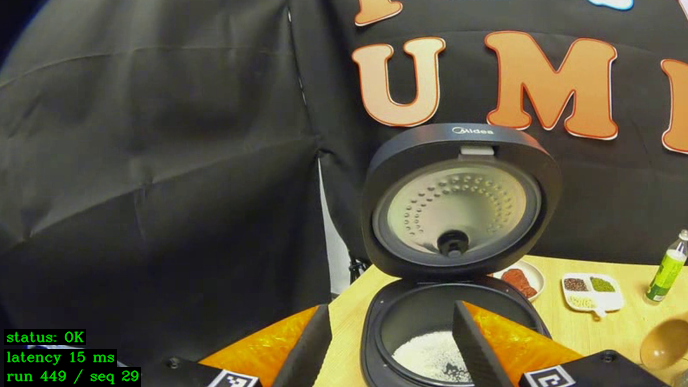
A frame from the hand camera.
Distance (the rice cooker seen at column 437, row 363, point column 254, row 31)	111.3 centimetres.
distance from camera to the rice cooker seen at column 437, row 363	31.4 centimetres.
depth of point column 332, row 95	99.2 centimetres.
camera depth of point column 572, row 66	44.8 centimetres.
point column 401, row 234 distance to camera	34.8 centimetres.
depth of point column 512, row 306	30.2 centimetres.
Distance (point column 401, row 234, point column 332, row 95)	81.3 centimetres.
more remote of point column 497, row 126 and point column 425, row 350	Point column 425, row 350.
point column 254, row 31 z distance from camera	77.5 centimetres.
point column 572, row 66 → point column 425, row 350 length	78.6 centimetres.
